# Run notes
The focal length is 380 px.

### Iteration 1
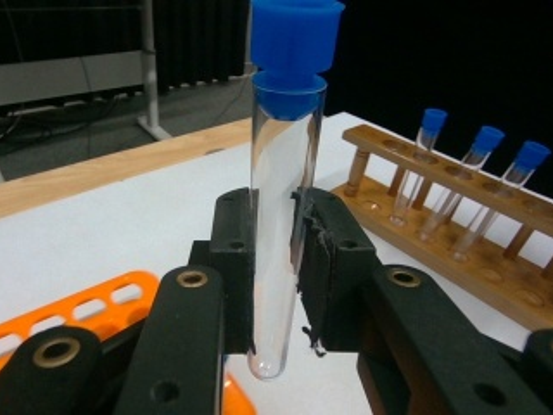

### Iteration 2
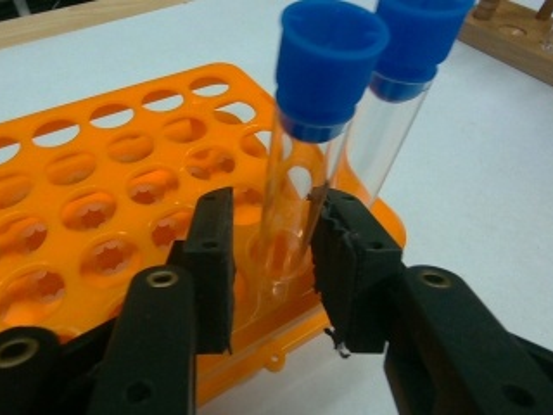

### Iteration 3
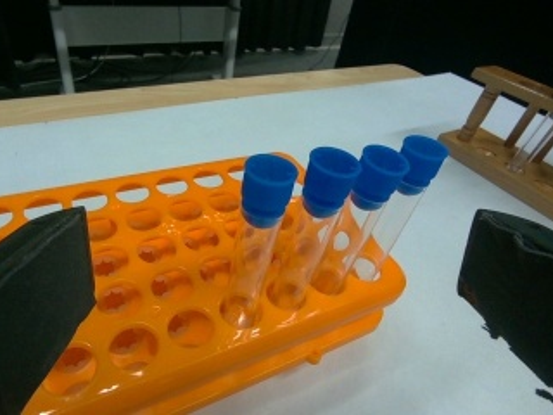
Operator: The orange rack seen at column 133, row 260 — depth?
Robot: 16.6 cm.
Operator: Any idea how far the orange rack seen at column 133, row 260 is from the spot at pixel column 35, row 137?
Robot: 21.4 cm.
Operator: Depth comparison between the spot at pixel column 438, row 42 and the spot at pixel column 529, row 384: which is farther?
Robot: The spot at pixel column 438, row 42.
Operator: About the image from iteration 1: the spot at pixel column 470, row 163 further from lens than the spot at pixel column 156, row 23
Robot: No.
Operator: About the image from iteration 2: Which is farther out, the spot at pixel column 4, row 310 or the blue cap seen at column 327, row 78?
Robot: The spot at pixel column 4, row 310.
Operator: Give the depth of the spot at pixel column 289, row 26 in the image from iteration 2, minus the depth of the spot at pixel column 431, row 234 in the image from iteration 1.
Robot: -30.8 cm.
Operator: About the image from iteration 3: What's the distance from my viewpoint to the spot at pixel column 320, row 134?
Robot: 39.6 cm.
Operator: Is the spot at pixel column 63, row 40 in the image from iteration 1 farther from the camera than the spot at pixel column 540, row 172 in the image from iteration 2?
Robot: Yes.
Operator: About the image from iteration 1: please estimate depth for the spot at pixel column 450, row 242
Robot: 36.4 cm.
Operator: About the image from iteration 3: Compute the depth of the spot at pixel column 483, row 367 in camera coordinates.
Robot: 21.8 cm.
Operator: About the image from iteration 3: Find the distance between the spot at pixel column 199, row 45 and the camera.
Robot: 216.7 cm.
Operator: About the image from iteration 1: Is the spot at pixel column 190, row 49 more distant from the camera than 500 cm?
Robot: No.
